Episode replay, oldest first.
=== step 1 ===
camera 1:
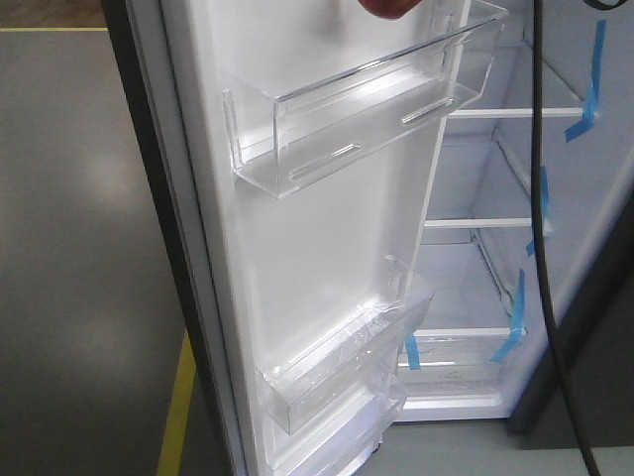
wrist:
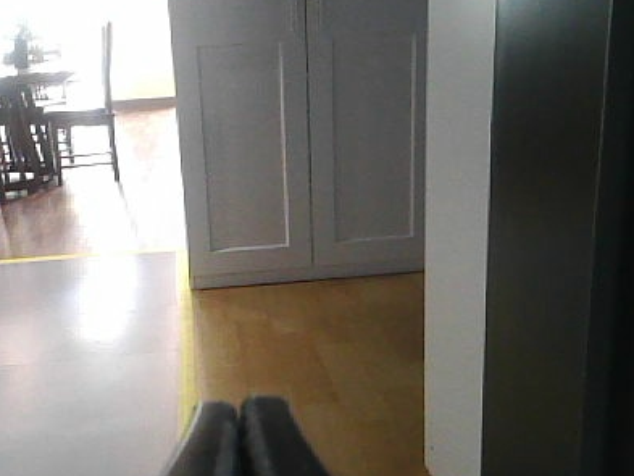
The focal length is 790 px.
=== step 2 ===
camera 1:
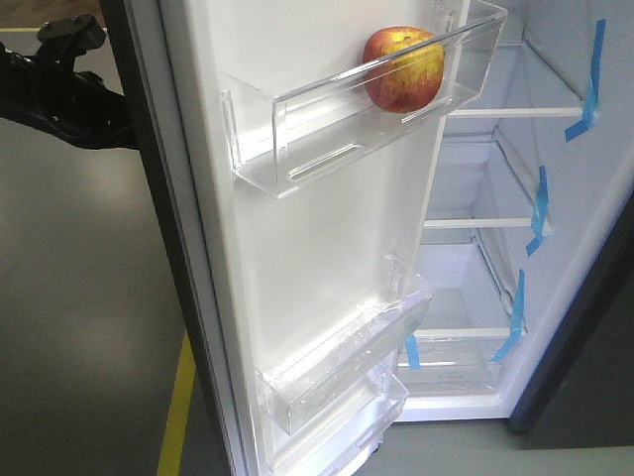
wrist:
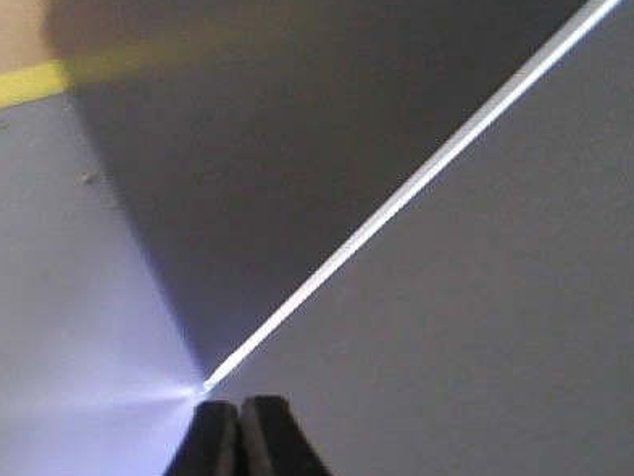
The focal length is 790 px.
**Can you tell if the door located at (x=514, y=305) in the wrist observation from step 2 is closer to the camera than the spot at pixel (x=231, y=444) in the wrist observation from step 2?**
no

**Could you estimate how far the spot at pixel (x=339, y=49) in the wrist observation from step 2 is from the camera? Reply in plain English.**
The z-distance from the camera to the spot at pixel (x=339, y=49) in the wrist observation from step 2 is 0.65 m.

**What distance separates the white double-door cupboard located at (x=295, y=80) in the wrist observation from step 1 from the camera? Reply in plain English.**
The white double-door cupboard located at (x=295, y=80) in the wrist observation from step 1 lies at roughly 2.63 m from the camera.

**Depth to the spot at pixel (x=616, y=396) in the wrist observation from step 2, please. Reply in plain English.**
The spot at pixel (x=616, y=396) in the wrist observation from step 2 has a depth from the camera of 0.47 m.

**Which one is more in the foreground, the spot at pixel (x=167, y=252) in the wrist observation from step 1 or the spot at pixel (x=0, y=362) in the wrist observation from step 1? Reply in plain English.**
Depth-wise, of the spot at pixel (x=167, y=252) in the wrist observation from step 1 and the spot at pixel (x=0, y=362) in the wrist observation from step 1, the nearer is the spot at pixel (x=0, y=362) in the wrist observation from step 1.

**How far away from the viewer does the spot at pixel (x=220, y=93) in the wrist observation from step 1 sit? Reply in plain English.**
The camera's distance to the spot at pixel (x=220, y=93) in the wrist observation from step 1 comes out to 2.60 m.

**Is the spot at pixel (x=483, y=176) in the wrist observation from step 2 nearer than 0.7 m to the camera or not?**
yes

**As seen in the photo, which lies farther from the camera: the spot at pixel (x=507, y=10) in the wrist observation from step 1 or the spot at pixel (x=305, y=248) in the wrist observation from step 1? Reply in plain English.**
Between the spot at pixel (x=507, y=10) in the wrist observation from step 1 and the spot at pixel (x=305, y=248) in the wrist observation from step 1, the more distant from the lens is the spot at pixel (x=305, y=248) in the wrist observation from step 1.

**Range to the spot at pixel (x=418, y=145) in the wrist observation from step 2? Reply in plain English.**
From the lens, the spot at pixel (x=418, y=145) in the wrist observation from step 2 is about 0.61 m away.

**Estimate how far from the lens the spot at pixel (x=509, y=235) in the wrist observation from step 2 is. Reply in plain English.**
The spot at pixel (x=509, y=235) in the wrist observation from step 2 appears at a camera distance of 0.54 m.

